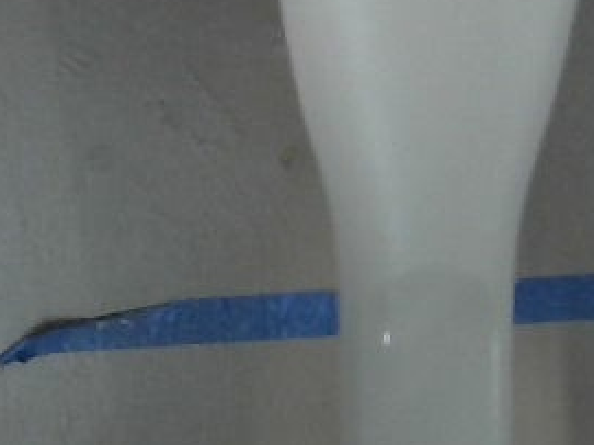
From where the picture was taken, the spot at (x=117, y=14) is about 7 inches away.
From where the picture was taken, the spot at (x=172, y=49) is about 7 inches away.
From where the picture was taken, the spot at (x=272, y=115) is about 7 inches away.
